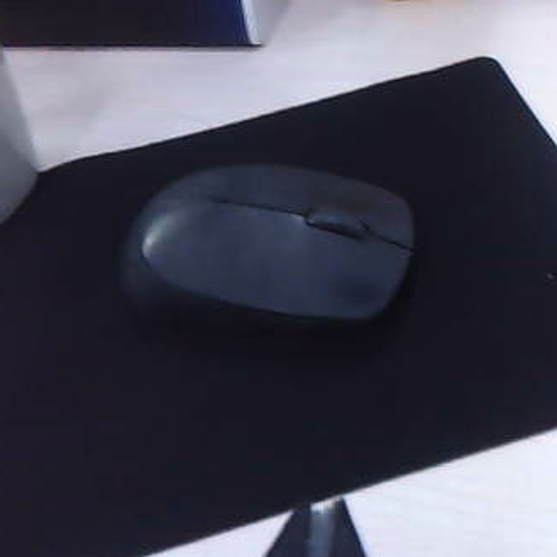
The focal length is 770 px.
The lateral move that lines the hand up with the mouse is 35 mm left.
The forward distance from the fingertips along the gripper's pointing direction to the mouse is 133 mm.
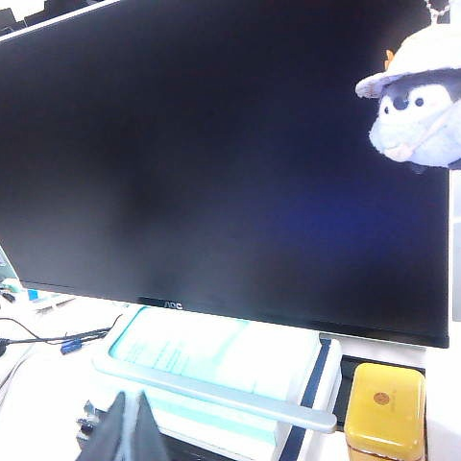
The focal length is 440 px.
The lateral move that lines the hand up with the monitor at (186,162) is 16 mm right.
The forward distance from the fingertips along the gripper's pointing direction to the plush penguin is 156 mm.
